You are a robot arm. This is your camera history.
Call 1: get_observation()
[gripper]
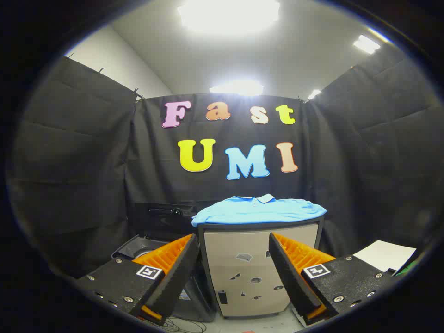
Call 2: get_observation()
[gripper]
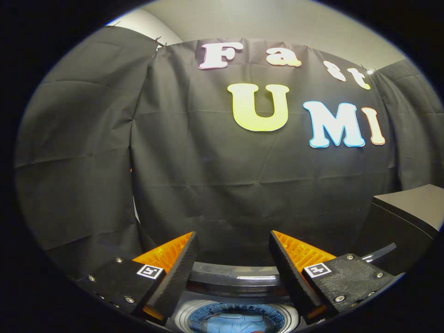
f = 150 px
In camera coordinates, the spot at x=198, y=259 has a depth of 0.68 m.
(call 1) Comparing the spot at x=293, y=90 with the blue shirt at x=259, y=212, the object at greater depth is the spot at x=293, y=90.
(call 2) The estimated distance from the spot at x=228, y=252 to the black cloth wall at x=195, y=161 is 0.57 m.
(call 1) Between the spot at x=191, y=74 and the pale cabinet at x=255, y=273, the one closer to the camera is the pale cabinet at x=255, y=273.
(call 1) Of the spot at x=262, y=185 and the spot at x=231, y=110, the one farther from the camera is the spot at x=231, y=110.
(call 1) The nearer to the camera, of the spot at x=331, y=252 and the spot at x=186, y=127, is the spot at x=331, y=252.
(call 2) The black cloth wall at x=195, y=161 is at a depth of 0.69 m.
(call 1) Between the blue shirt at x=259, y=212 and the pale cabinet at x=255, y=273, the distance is 0.26 m.
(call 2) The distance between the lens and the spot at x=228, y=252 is 0.69 m.
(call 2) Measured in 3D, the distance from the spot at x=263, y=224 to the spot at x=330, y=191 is 0.41 m.
